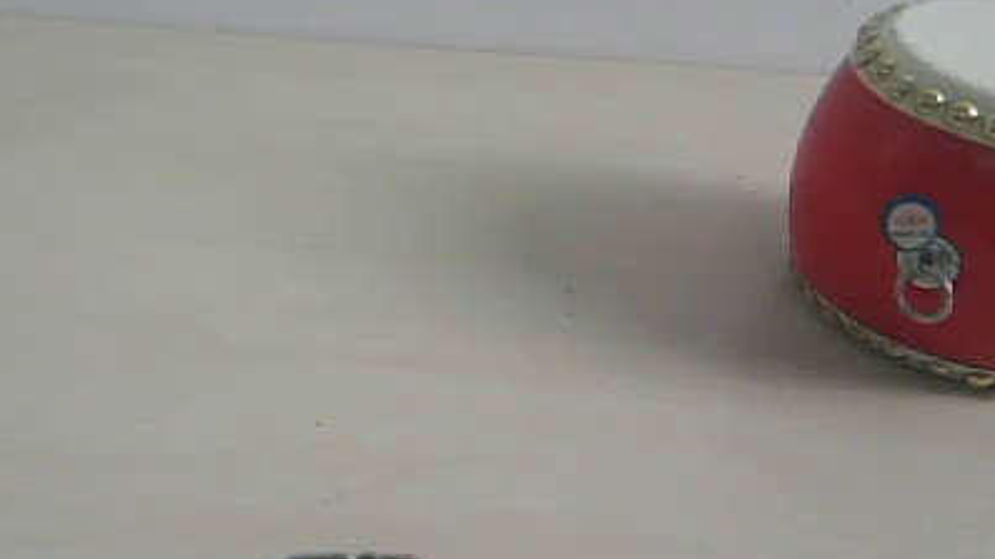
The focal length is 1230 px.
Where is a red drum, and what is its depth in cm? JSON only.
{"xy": [976, 171], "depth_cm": 40.3}
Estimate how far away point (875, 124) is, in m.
0.427
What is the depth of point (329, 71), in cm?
64.9
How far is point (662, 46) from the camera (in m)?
0.678
